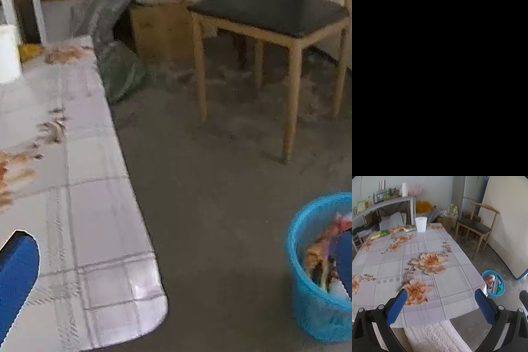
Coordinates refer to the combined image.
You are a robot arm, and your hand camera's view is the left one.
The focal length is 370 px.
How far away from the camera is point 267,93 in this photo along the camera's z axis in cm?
133.9

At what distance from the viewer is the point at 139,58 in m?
1.60

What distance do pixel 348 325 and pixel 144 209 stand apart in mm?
584

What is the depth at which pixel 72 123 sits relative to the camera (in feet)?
1.35

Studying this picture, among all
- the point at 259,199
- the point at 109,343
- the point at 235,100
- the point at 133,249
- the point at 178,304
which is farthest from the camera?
the point at 235,100

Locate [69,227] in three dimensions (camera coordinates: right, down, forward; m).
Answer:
(-0.085, 0.042, 0.283)

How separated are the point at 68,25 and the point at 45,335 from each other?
1.67m

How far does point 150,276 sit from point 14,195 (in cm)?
15.9

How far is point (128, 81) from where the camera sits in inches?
55.30

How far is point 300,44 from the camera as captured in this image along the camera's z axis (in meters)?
0.79

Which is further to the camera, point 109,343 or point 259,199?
point 259,199

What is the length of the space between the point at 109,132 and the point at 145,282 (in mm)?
198

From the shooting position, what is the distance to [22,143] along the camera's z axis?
1.275 feet

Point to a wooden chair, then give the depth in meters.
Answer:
(274, 17), 0.859 meters

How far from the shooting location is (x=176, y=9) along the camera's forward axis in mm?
1508

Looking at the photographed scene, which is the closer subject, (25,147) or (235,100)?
(25,147)

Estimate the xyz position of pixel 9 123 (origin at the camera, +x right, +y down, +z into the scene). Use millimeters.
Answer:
(-213, -62, 429)

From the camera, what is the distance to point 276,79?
1.42 m
